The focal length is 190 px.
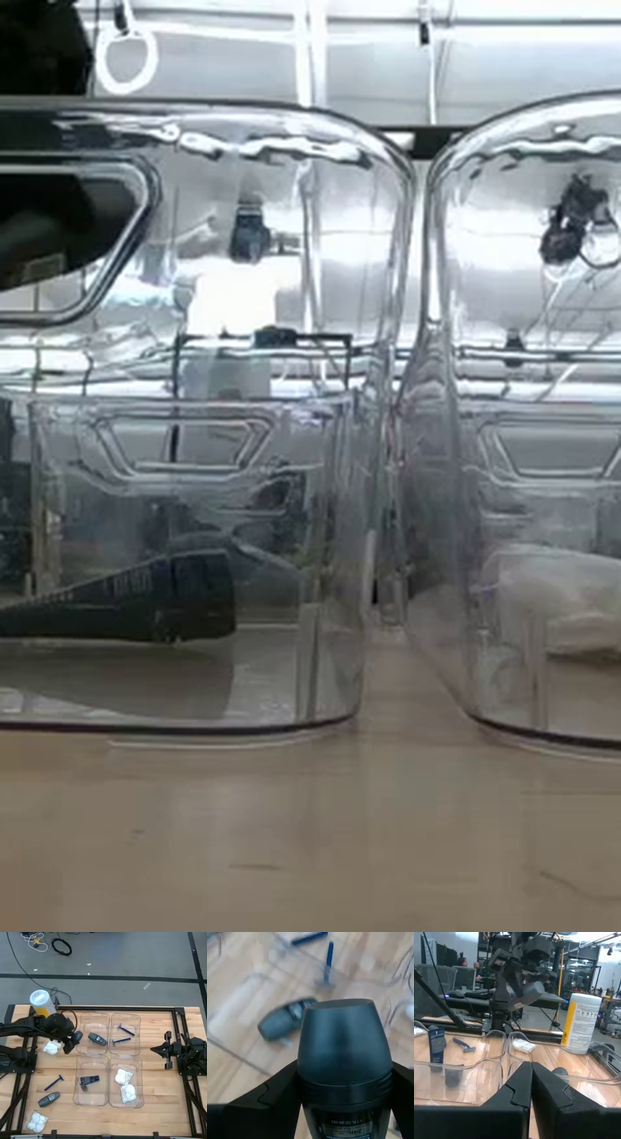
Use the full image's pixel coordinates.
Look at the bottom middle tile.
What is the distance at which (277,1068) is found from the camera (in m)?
0.301

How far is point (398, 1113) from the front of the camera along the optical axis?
83mm

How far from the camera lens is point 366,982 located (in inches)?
14.90

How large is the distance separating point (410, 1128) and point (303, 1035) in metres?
0.061

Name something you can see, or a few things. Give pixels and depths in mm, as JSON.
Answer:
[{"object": "dark grey oval tube", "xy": [343, 1047], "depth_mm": 75}]

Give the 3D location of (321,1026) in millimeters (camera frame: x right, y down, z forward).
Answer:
(5, -4, 78)

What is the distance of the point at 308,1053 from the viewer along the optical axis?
8.2cm

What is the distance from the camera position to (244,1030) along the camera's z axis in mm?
318

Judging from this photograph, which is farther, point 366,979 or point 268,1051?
point 366,979

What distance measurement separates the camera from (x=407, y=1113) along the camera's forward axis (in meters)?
0.075

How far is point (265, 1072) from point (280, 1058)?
0.100 feet

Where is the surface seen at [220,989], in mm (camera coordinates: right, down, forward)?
(-156, -80, 339)

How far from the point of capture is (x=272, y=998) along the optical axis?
34.4 cm

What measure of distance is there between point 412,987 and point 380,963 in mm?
88

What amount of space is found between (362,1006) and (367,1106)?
42mm

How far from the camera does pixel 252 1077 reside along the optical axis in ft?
0.960

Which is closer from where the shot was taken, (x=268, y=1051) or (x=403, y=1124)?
(x=403, y=1124)

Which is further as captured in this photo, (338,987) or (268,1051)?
(338,987)
